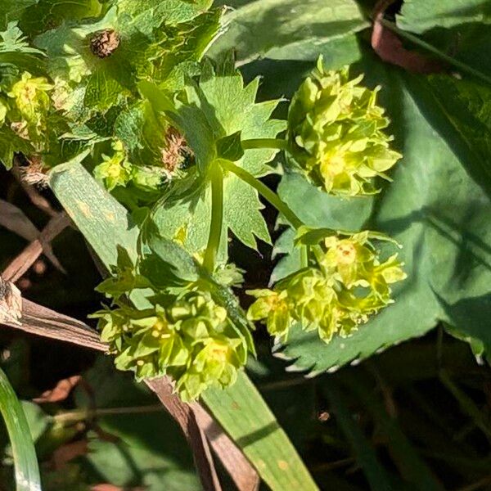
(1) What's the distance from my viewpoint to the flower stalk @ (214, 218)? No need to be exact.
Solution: 0.17 metres
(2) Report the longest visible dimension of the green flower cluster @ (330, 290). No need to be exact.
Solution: 0.02 metres
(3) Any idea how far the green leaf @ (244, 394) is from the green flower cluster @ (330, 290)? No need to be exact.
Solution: 0.04 metres
